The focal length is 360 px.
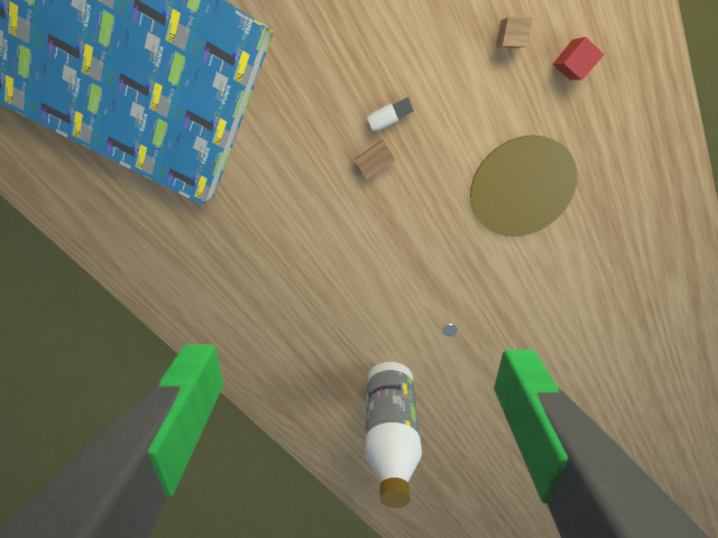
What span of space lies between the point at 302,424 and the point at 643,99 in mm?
564

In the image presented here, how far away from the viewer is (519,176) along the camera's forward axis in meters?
0.350

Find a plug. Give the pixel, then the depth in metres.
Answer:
(389, 114), 0.320 metres

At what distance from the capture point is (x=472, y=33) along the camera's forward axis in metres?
0.300

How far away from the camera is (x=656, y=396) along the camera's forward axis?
0.485 meters

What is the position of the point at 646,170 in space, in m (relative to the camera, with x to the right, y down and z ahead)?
(0.279, -0.095, 0.346)

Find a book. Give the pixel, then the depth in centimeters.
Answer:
(136, 80), 30.6 centimeters

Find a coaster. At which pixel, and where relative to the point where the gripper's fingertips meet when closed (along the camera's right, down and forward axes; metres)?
[523, 185], offset (0.163, -0.115, 0.238)

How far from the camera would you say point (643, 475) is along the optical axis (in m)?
0.074

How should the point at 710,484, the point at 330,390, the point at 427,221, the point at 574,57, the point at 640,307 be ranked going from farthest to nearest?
1. the point at 710,484
2. the point at 330,390
3. the point at 640,307
4. the point at 427,221
5. the point at 574,57

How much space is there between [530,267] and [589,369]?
18.5cm

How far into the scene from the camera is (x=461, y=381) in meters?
0.488

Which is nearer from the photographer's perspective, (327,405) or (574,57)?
(574,57)

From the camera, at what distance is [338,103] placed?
33.0 cm

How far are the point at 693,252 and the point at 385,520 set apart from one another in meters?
0.640

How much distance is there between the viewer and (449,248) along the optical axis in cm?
39.4

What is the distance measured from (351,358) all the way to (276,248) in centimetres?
18.1

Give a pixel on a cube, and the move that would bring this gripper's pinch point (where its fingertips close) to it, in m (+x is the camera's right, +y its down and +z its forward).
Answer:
(578, 58), offset (0.176, -0.201, 0.171)

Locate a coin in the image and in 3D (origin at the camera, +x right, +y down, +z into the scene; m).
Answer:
(450, 330), at (0.114, 0.076, 0.445)

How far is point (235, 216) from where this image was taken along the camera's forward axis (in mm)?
388

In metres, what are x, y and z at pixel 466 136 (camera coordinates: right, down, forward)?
(0.102, -0.126, 0.339)

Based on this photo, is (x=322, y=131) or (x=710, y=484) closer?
(x=322, y=131)

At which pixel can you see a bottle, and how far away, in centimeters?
[392,430], 38.4 centimeters
